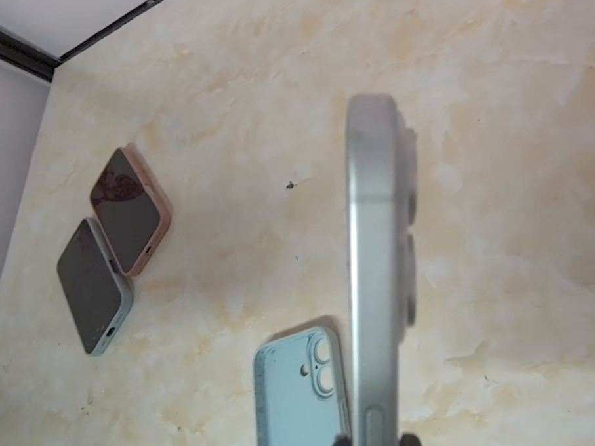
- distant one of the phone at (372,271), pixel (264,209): Pixel (264,209)
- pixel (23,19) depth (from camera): 762 millimetres
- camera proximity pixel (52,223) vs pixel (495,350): Pixel (495,350)
